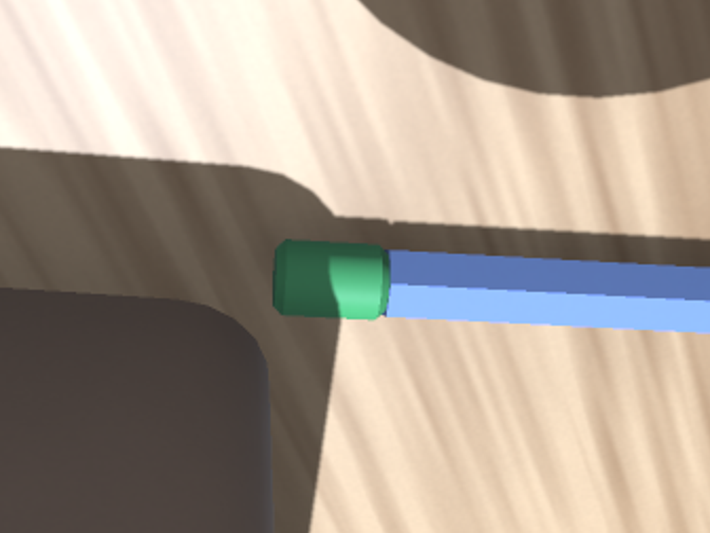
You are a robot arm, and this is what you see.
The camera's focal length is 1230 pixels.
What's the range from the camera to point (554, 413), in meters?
Around 0.156 meters.
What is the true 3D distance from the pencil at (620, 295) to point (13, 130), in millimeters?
Around 68 millimeters, point to point.
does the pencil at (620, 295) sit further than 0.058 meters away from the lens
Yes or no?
yes
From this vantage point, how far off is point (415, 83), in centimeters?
Maybe 13.1 centimeters.
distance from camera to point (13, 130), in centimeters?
About 13.0 centimeters from the camera.
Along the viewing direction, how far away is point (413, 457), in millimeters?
Roughly 158 millimeters from the viewpoint.
